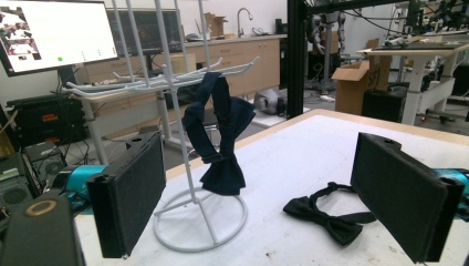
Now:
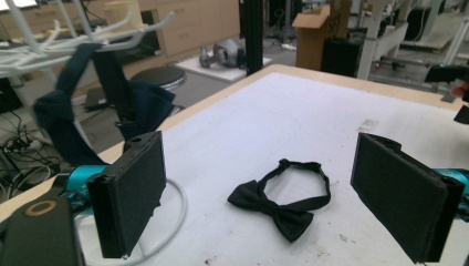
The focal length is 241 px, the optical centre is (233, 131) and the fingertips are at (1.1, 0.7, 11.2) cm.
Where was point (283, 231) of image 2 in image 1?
[335, 236]
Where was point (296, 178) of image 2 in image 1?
[344, 199]
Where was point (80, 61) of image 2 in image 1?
[211, 83]
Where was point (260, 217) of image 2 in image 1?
[313, 226]
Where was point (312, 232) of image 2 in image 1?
[362, 241]
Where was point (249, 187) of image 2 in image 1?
[302, 201]
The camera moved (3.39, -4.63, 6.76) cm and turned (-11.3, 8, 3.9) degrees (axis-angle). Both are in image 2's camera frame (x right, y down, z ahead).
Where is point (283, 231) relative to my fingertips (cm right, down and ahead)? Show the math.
Same point in image 1: (335, 236)
Lens distortion: small
Without the rotation = (335, 236) rotated by (11.3, -8, -3.9) degrees = (297, 175)
Shift in y = 175 - 231 = -56 px
Pixels from centre = 175 - 131 = 44 px
Depth = (focal length * move down - pixels from centre * move ahead) / shift = (241 * (-4.63) - 44 * 6.76) / (-56) = (-1115.83 - 297.44) / (-56) = -1413.27 / (-56) = 25.2 cm
Right of the camera = (x - centre x) * depth / focal length = (283 - 233) * 25.2 / 241 = 5.2 cm
Down from the camera = (y - centre y) * depth / focal length = (231 - 131) * 25.2 / 241 = 10.5 cm
Offset = (right, down, depth) - fingertips = (5.2, 10.5, 25.2) - (1.1, 0.7, 11.2) = (4.1, 9.8, 14.0) cm
Would the fingertips close on that exact spot? no
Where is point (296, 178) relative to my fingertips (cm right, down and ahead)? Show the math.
Same point in image 1: (344, 199)
Lens distortion: small
Without the rotation = (344, 199) rotated by (11.3, -8, -3.9) degrees = (305, 142)
Shift in y = 142 - 178 = -36 px
Pixels from centre = 142 - 131 = 11 px
Depth = (focal length * move down - pixels from centre * move ahead) / shift = (241 * (-4.63) - 11 * 6.76) / (-36) = (-1115.83 - 74.36) / (-36) = -1190.19 / (-36) = 33.1 cm
Right of the camera = (x - centre x) * depth / focal length = (296 - 233) * 33.1 / 241 = 8.7 cm
Down from the camera = (y - centre y) * depth / focal length = (178 - 131) * 33.1 / 241 = 6.5 cm
Offset = (right, down, depth) - fingertips = (8.7, 6.5, 33.1) - (1.1, 0.7, 11.2) = (7.6, 5.8, 21.9) cm
Would the fingertips close on that exact spot? no
